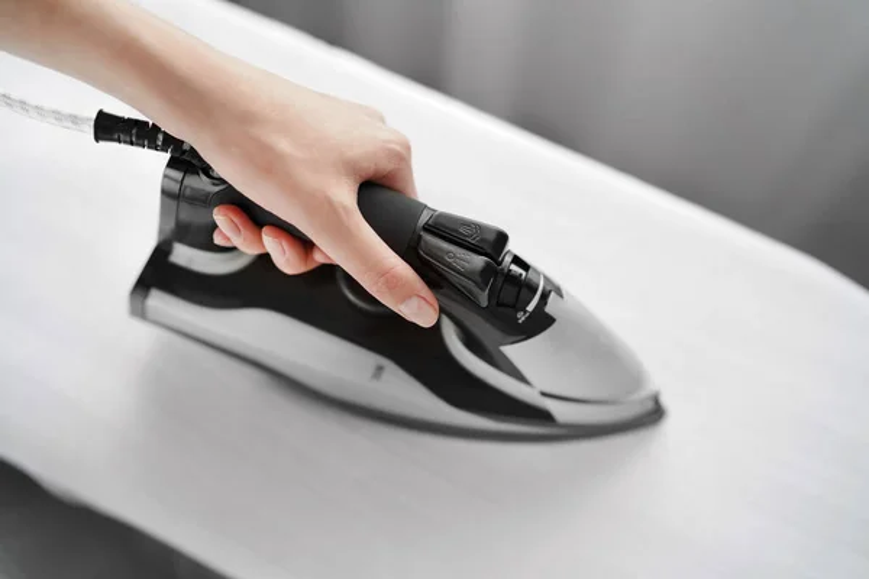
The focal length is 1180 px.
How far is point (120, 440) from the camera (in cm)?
60.0
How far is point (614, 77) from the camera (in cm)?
80.6
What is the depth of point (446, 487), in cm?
59.5
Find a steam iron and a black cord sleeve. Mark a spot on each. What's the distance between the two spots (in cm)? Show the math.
Steam iron: pixel (374, 348), depth ≈ 61.1 cm
Black cord sleeve: pixel (144, 136), depth ≈ 58.3 cm
Gap in the image plane ≈ 15.4 cm
Depth gap = 61.1 - 58.3 = 2.8 cm
Total distance = √(gap in the image plane² + depth gap²) = √(15.4² + 2.8²) = 15.7 cm
